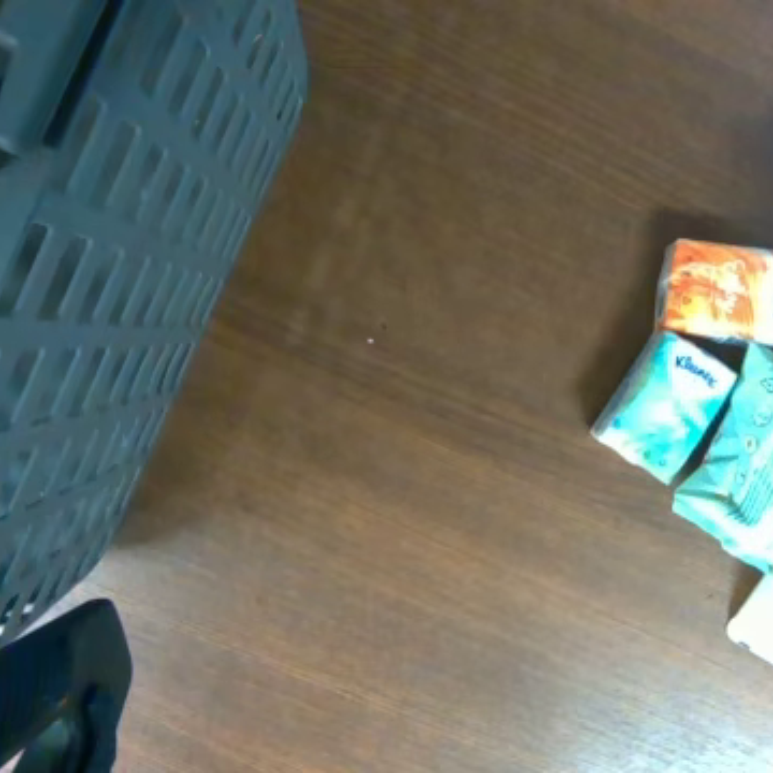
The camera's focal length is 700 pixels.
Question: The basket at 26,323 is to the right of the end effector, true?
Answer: No.

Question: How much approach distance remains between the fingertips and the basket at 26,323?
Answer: 0.115 metres.

